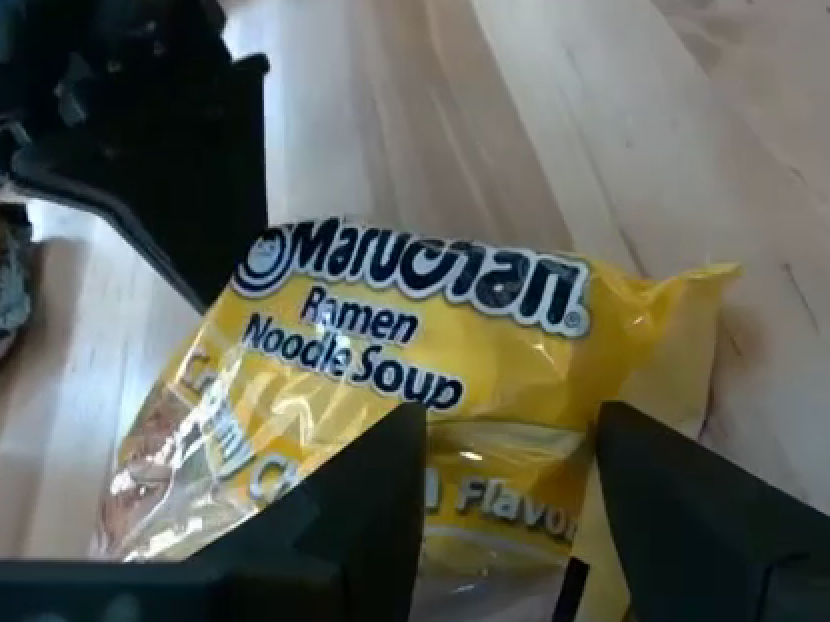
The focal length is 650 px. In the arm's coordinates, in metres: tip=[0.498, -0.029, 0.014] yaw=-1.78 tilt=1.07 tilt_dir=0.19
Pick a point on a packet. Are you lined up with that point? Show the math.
Packet: at (421, 337)
Where the gripper would land, going straight down: (522, 434)
Gap right in the picture ≈ -0.014 m
Gap up in the picture ≈ 0.018 m
Picture right, in the arm's axes = (cos(yaw), sin(yaw)) = (cos(-1.78), sin(-1.78)) = (-0.208, -0.978)
Picture up, in the arm's axes = (-sin(yaw), cos(yaw)) = (0.978, -0.208)
Move = gap right · picture right + gap up · picture up = -0.014 · (-0.208, -0.978) + 0.018 · (0.978, -0.208) = (0.021, 0.010) m
New position = tip + move = (0.498, -0.029) + (0.021, 0.010) = (0.519, -0.019) m
Distance to move = √(0.021² + 0.010²) = 0.023 m
Lined up (within 0.02 m)? 0.023 ≥ 0.02, so no
